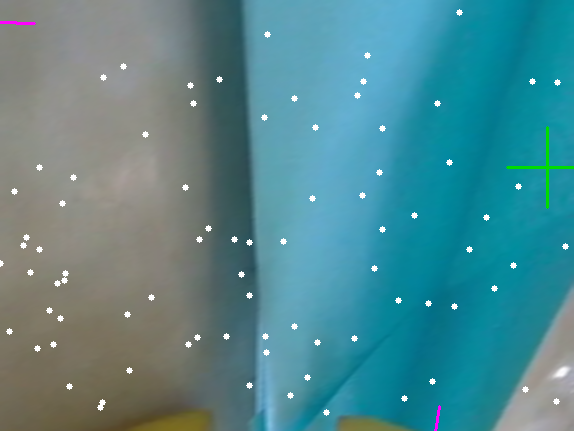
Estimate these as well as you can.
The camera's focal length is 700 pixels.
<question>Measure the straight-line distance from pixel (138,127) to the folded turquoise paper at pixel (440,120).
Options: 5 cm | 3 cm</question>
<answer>5 cm</answer>
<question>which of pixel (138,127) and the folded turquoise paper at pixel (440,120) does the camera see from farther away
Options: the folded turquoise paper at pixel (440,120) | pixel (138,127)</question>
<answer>the folded turquoise paper at pixel (440,120)</answer>
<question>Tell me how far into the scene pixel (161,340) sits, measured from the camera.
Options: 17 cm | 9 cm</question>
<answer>9 cm</answer>
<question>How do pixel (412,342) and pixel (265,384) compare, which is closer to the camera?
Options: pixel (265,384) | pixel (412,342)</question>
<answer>pixel (265,384)</answer>
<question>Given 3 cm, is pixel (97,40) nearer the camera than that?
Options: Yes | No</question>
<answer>No</answer>
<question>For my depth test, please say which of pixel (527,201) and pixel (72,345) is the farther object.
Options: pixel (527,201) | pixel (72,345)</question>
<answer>pixel (527,201)</answer>
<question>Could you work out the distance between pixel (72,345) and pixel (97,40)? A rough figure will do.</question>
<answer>3 cm.</answer>
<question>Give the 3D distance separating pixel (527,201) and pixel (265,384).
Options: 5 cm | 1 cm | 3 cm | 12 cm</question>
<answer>5 cm</answer>
